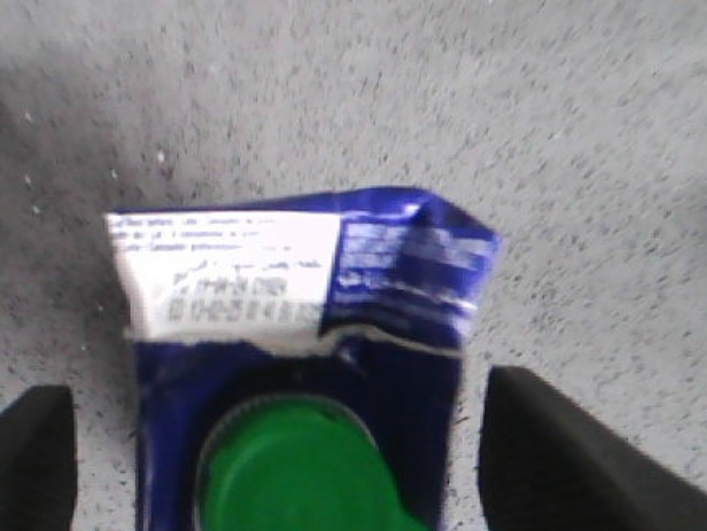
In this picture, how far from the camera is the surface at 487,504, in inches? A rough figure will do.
I'd estimate 5 in.

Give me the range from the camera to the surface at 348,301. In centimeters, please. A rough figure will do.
14 cm from the camera.

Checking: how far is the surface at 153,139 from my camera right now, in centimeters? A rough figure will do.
Approximately 34 cm.

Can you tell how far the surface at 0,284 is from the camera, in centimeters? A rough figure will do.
Looks like 32 cm.

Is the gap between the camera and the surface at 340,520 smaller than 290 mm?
Yes.

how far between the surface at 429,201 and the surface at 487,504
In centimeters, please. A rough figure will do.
I'd say 5 cm.

